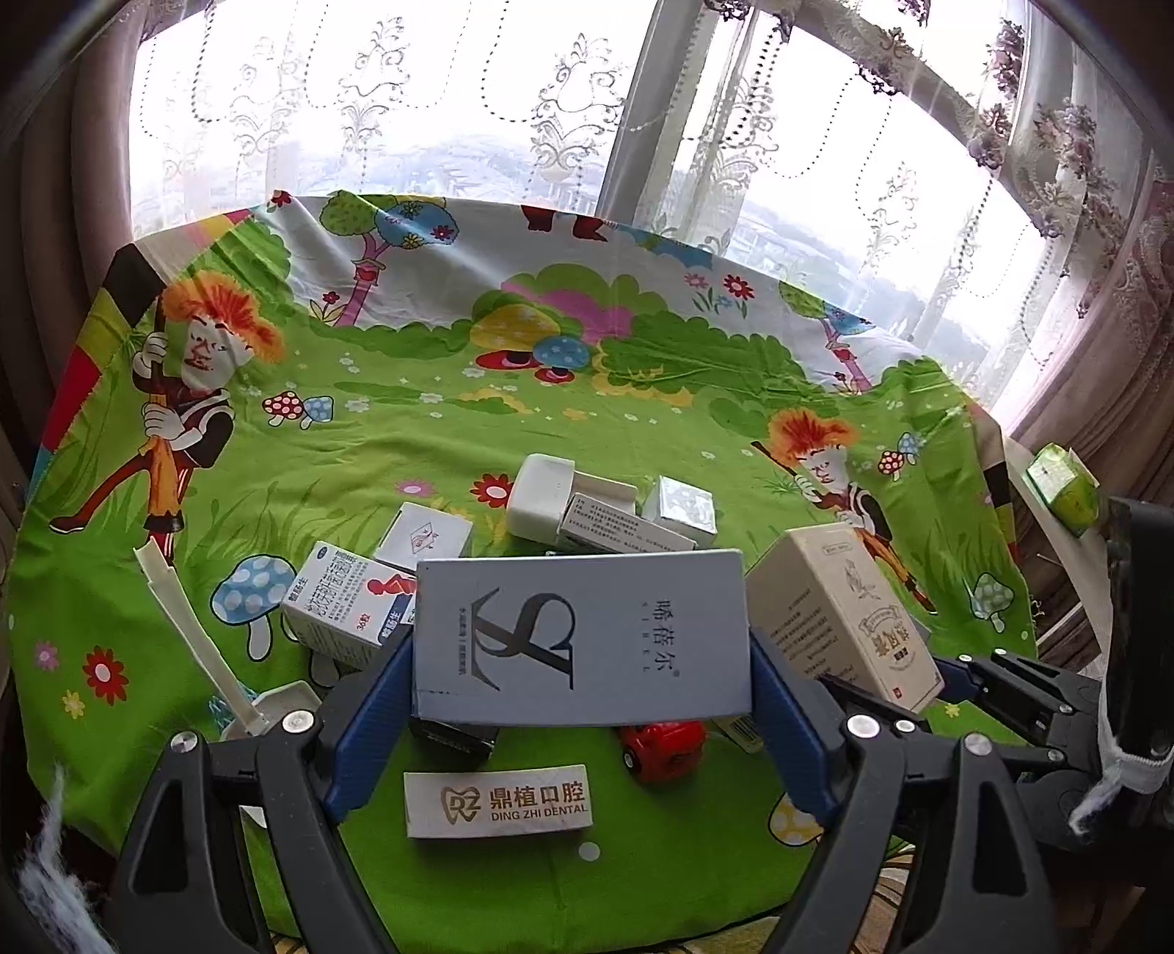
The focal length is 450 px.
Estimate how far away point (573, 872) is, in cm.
15.2
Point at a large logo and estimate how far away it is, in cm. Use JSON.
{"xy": [511, 641], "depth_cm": 10.2}
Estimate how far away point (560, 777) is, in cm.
17.0
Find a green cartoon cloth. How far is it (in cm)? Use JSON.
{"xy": [275, 376], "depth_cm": 30.9}
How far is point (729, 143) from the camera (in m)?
0.407
